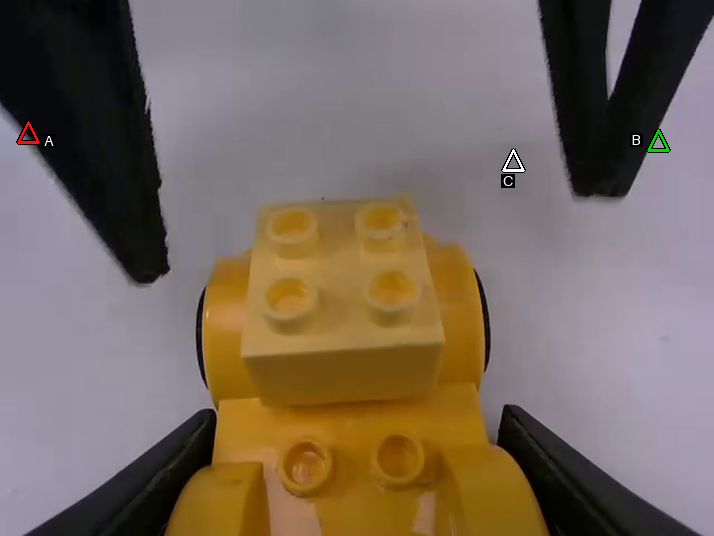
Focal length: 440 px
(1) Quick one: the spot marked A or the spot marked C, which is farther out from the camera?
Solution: spot marked C
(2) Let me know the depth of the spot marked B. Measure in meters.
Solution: 0.157
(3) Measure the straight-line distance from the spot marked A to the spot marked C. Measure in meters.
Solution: 0.137
